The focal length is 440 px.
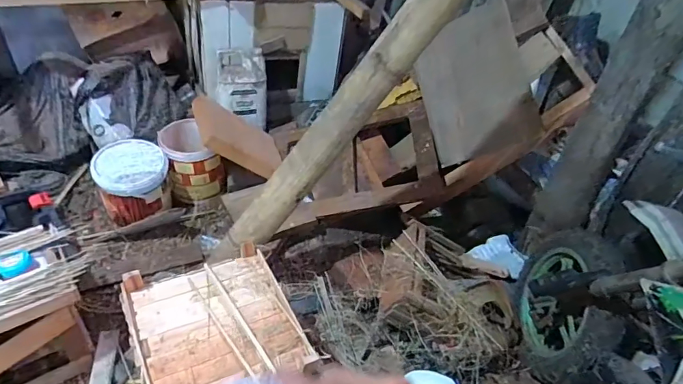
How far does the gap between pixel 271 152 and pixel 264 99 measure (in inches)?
9.23

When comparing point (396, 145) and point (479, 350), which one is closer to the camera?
point (479, 350)

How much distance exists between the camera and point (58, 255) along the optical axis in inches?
32.71

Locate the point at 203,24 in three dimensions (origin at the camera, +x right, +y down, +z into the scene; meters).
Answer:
(-0.426, -0.513, 1.366)

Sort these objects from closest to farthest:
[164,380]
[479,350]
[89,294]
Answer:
[164,380], [479,350], [89,294]

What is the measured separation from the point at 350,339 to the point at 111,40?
49.90 inches

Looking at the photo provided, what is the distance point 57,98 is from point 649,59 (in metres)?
1.509

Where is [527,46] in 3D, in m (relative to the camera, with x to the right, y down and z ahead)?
(0.493, -0.386, 1.202)

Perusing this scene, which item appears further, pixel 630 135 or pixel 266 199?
pixel 630 135

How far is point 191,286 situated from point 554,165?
0.954 m

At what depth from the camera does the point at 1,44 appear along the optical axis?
1.492 metres

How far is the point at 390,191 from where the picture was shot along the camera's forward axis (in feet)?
4.033

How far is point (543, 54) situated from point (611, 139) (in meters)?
0.287

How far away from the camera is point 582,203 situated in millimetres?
1127

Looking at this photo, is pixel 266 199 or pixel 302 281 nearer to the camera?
pixel 266 199

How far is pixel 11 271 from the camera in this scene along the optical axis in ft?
2.531

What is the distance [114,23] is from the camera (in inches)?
57.90

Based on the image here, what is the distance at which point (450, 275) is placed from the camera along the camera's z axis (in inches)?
45.72

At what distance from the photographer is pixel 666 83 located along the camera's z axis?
1018 mm

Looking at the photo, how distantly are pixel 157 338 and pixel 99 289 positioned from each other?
463 mm

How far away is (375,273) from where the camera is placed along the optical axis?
41.83 inches

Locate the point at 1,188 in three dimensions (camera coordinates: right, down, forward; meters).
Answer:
(-0.895, -0.007, 1.136)

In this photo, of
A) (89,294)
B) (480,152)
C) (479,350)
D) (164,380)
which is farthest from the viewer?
(480,152)
